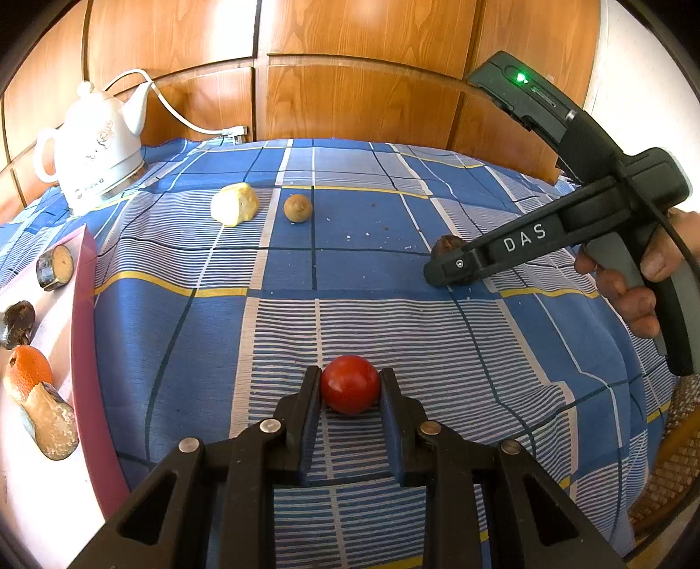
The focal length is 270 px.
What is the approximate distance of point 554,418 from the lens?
0.100m

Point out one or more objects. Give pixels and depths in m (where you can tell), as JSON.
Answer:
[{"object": "small brown fruit", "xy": [298, 208], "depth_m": 0.205}, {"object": "blue checked cloth", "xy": [371, 227], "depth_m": 0.223}, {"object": "dark fruit", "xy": [446, 245]}, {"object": "white kettle", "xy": [96, 148]}, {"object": "pink-rimmed tray", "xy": [83, 306]}, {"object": "small red round fruit", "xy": [350, 384], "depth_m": 0.104}]

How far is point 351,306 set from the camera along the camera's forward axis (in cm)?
16.0

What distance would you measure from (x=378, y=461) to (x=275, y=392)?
5.6 centimetres

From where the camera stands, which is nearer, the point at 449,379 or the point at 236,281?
the point at 449,379

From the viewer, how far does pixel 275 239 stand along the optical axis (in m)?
0.197

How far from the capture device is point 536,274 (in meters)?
0.211

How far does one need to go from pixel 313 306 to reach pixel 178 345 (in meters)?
0.080

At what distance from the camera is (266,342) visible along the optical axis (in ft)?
0.442

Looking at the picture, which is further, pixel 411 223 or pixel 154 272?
pixel 411 223

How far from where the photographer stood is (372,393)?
0.106 m

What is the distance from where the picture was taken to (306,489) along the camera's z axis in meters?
0.086

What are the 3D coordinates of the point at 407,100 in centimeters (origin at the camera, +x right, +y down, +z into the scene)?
(11.2, -38.0, 38.4)

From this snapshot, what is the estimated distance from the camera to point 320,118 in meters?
0.399

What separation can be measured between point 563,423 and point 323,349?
0.458ft

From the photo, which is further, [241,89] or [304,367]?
[241,89]

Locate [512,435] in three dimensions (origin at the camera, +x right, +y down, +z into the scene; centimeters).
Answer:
(7.7, 6.1, 9.8)

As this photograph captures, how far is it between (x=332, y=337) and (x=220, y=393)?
65 millimetres
